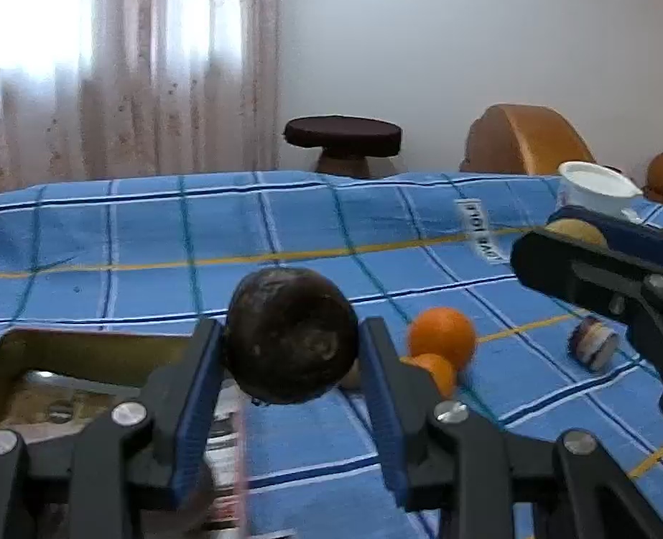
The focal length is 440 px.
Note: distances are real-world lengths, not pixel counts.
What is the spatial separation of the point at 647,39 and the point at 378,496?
2.945 metres

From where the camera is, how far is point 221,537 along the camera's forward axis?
0.549ft

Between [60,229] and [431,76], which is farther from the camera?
[431,76]

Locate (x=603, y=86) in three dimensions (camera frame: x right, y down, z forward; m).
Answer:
(1.660, -1.022, 2.096)

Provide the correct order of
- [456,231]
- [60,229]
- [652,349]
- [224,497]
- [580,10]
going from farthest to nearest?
1. [580,10]
2. [456,231]
3. [60,229]
4. [224,497]
5. [652,349]

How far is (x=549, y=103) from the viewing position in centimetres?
222.7

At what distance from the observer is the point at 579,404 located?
253 mm

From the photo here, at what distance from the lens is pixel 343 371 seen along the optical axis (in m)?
0.120

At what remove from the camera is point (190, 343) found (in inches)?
4.10

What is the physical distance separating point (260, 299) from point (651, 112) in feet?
9.750

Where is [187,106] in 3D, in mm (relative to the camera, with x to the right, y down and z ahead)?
(-597, -674, 1664)

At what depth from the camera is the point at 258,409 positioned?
24.9 centimetres

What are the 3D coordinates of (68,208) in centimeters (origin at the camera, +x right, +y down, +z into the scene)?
(-26.1, -5.6, 37.8)

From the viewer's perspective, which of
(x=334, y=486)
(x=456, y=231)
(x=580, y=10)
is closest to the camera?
(x=334, y=486)

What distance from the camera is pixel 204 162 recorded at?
1955mm

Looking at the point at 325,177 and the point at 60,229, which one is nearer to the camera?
the point at 60,229

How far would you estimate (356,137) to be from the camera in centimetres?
202.4

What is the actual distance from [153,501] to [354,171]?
2174 mm

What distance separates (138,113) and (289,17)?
141.8 cm

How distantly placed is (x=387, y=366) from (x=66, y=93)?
1.341 m

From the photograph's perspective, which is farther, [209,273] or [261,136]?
[261,136]

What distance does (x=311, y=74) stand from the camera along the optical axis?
243.4 centimetres

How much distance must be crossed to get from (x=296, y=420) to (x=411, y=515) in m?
0.088
